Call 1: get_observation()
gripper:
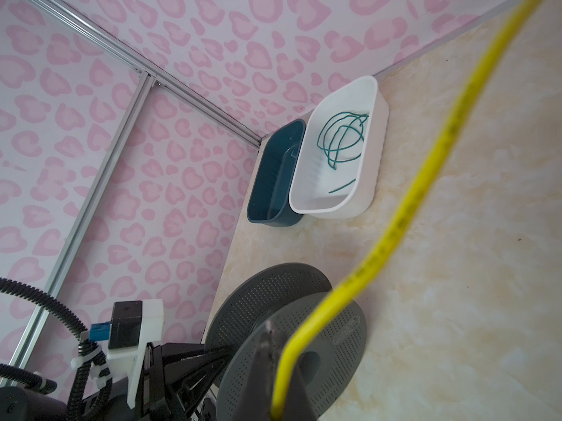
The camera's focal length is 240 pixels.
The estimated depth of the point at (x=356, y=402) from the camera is 12.4 in.
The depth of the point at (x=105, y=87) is 25.5 in.
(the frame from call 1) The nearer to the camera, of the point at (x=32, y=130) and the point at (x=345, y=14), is the point at (x=345, y=14).
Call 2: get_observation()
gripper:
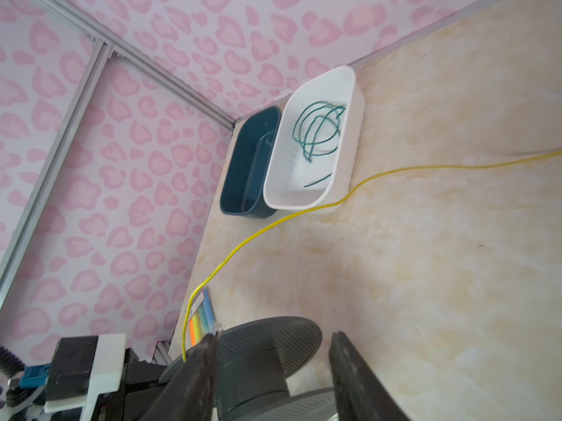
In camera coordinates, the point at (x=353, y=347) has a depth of 3.3 in.
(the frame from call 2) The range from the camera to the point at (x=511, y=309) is 9.2 in.
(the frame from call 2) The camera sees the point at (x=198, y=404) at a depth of 2.8 in.
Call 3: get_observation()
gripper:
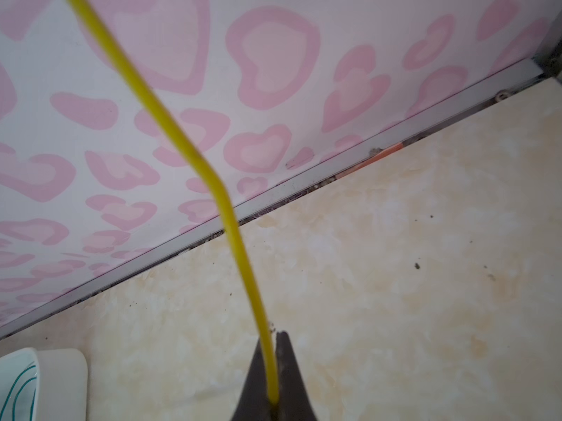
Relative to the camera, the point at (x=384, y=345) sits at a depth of 8.3 in.
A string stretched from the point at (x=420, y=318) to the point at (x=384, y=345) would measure 1.5 in.
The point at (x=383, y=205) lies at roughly 9.6 in from the camera.
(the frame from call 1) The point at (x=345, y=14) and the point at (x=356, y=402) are 23.3 in apart.
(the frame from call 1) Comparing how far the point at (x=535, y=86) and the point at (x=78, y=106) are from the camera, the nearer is the point at (x=535, y=86).
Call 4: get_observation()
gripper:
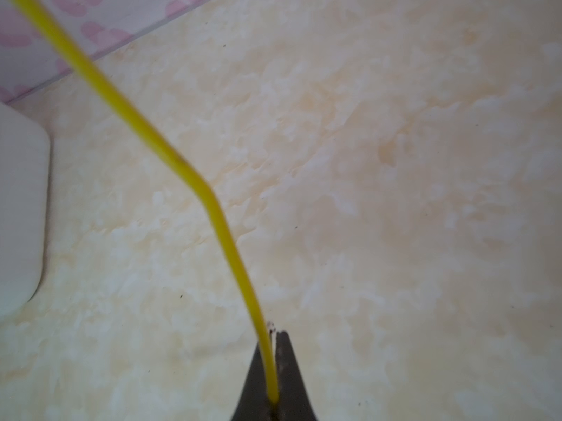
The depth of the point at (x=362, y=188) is 7.7 in.
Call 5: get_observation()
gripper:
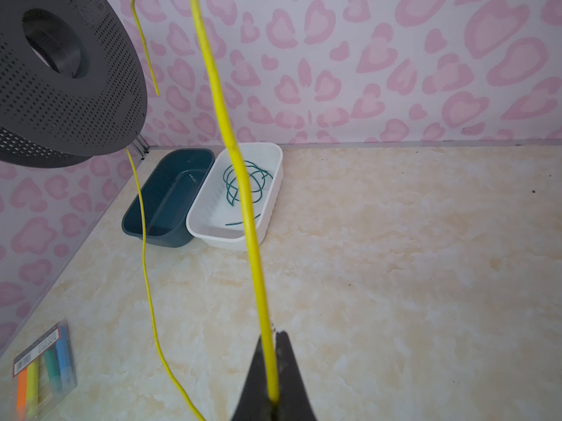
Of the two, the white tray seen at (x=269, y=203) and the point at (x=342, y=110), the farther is the point at (x=342, y=110).
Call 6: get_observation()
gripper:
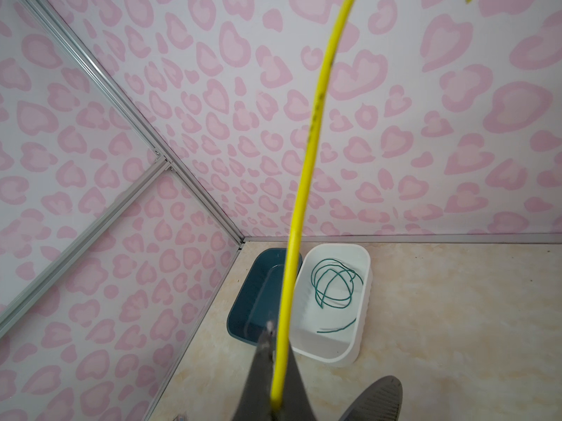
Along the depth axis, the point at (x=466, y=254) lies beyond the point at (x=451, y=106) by 4.1 in.
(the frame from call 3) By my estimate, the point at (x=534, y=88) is 8.7 in from the camera.
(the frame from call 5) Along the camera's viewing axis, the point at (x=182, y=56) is 21.2 in out.
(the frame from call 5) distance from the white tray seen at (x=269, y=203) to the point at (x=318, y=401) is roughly 11.9 in
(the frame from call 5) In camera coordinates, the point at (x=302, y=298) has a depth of 15.7 in.
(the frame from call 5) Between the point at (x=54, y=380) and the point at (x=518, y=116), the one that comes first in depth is the point at (x=54, y=380).
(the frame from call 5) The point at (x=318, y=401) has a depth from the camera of 12.5 in.
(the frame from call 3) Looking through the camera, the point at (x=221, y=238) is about 12.1 in away.
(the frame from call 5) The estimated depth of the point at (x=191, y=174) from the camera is 25.2 in.
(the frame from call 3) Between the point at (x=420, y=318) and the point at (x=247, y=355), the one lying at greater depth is the point at (x=247, y=355).
